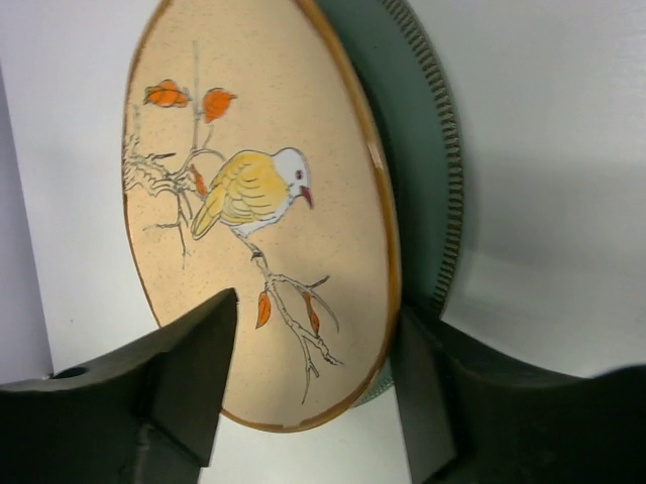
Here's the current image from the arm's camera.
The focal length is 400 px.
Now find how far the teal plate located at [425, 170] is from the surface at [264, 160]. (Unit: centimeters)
~7.9 centimetres.
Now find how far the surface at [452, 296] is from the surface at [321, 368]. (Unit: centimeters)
~5.6 centimetres.
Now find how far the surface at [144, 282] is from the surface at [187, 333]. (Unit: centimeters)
~16.0 centimetres.
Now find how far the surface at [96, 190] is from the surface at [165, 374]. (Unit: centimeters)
~30.2 centimetres.
